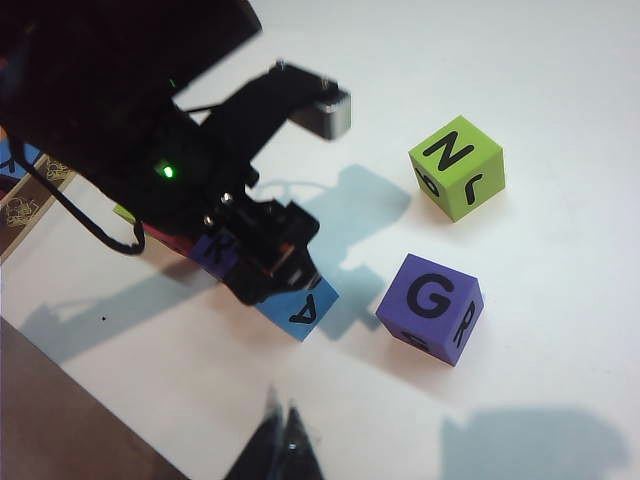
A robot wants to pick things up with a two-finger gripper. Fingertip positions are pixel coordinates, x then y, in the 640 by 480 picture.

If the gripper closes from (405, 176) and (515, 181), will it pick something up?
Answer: Yes

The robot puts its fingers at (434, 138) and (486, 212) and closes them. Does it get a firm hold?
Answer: Yes

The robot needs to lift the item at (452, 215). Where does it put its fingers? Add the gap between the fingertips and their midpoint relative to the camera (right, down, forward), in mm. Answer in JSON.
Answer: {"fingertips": [[409, 169], [505, 189]], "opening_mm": 81, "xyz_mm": [105, -49, 372]}

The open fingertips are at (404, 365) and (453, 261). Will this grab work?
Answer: Yes

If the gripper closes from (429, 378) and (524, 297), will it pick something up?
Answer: No

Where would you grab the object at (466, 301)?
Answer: [[399, 360], [466, 269]]

